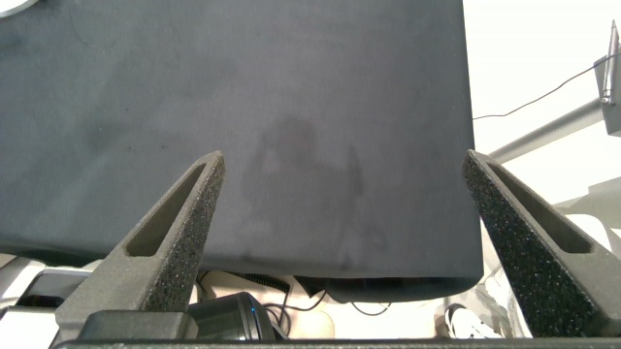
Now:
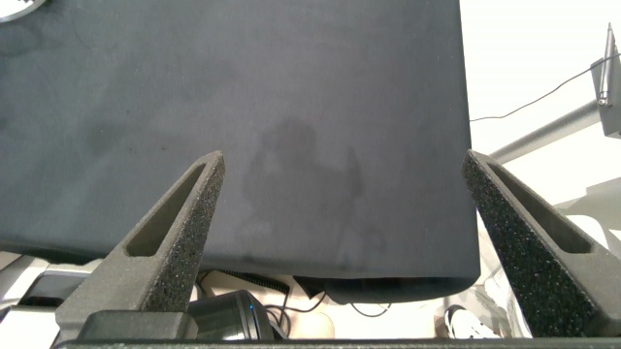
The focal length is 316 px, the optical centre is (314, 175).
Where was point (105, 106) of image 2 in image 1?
[103, 103]
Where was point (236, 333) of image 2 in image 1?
[237, 337]
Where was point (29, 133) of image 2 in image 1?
[26, 131]
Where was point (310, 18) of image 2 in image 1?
[311, 15]
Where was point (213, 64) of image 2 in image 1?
[213, 61]
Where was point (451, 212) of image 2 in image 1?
[454, 212]
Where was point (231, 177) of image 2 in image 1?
[231, 176]
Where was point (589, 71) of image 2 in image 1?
[592, 69]
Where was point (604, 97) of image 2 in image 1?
[607, 95]
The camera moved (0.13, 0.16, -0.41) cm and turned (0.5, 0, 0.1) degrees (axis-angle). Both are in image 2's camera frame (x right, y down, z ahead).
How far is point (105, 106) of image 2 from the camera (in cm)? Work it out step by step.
Same point in image 1: (103, 103)
Lens distortion: small
Without the rotation = (103, 103) rotated by (-0.5, 0, -0.1) degrees = (103, 106)
Shift in x = 103 - 105 = -2 px, too small to triangulate
Depth by eye ~ 34.4 cm
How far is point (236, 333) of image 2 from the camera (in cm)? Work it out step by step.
Same point in image 1: (237, 337)
Lens distortion: small
Without the rotation = (237, 337) rotated by (-0.5, 0, -0.1) degrees = (237, 341)
Shift in y = 341 - 333 = 8 px, too small to triangulate
Depth by eye ~ 18.1 cm
